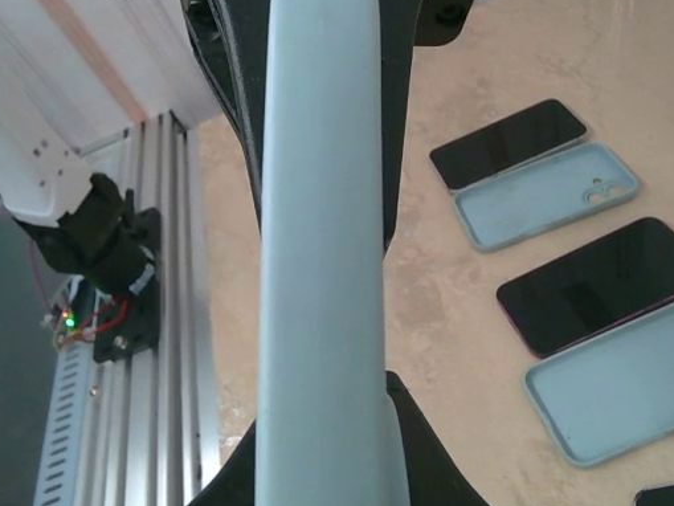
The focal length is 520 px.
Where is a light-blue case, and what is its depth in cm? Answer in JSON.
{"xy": [644, 380], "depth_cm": 35.5}
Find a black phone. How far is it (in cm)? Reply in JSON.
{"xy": [637, 268], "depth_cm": 40.2}
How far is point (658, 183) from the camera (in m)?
0.45
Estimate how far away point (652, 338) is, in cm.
37.0
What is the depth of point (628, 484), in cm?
32.4
